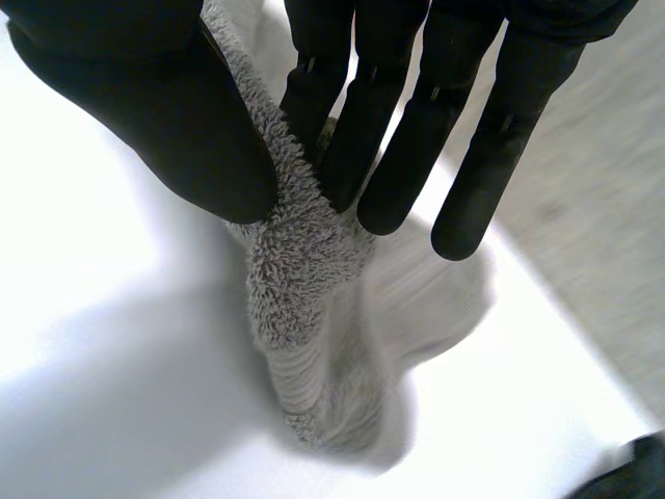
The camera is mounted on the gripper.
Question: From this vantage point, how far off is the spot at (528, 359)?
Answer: Looks like 394 millimetres.

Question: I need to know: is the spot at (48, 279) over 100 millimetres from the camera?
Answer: yes

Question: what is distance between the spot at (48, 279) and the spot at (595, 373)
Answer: Around 569 millimetres.

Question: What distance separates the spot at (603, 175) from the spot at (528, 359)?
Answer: Looks like 285 millimetres.

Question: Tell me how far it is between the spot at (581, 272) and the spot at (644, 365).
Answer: 137 millimetres or so.

